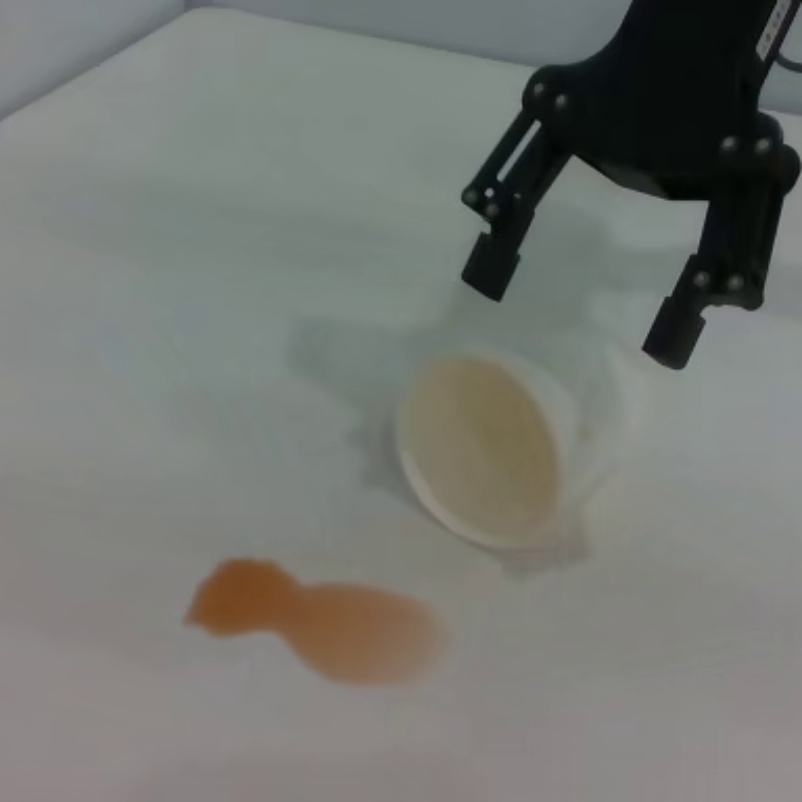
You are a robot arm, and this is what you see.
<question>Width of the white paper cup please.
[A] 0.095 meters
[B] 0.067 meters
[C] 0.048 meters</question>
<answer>[A] 0.095 meters</answer>
